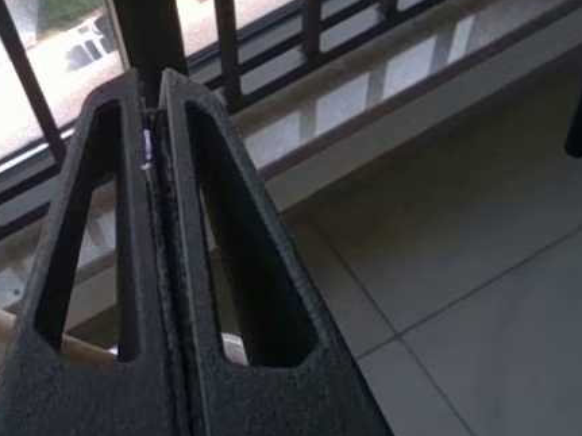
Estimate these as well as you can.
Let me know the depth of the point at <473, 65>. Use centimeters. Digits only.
134.1
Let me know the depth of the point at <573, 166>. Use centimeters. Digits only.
152.7
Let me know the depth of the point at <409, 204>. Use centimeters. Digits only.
148.8
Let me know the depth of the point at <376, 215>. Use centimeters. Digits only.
147.8
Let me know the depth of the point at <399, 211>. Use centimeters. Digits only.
148.3
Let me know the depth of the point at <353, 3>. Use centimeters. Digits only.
126.5
